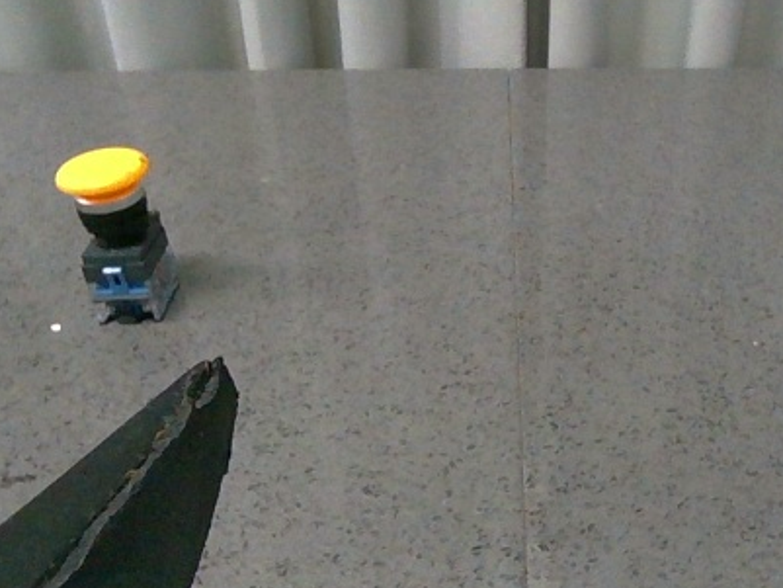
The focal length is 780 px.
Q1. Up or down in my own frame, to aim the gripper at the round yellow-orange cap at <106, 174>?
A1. Down

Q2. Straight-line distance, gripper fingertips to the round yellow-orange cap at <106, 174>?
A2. About 0.285 meters

